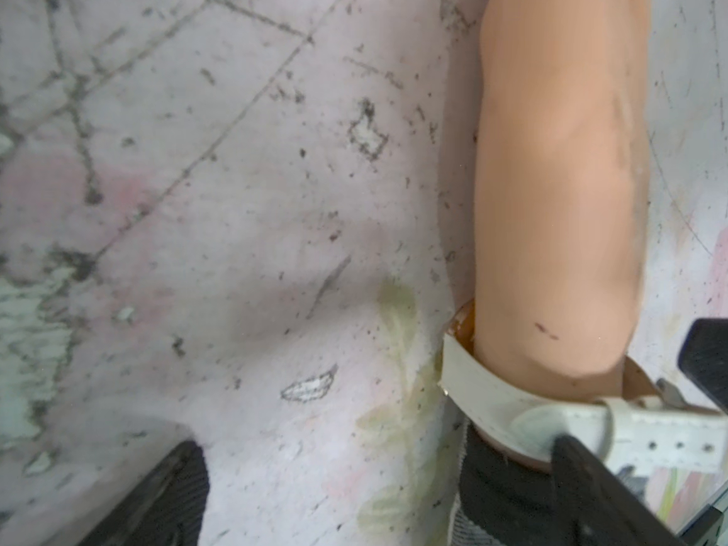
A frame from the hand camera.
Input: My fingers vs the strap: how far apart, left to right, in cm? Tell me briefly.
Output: Looks like 6.0 centimetres to the right.
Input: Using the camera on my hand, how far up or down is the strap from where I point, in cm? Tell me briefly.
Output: About 0.5 centimetres up.
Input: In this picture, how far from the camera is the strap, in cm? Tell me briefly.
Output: Roughly 9.6 centimetres.
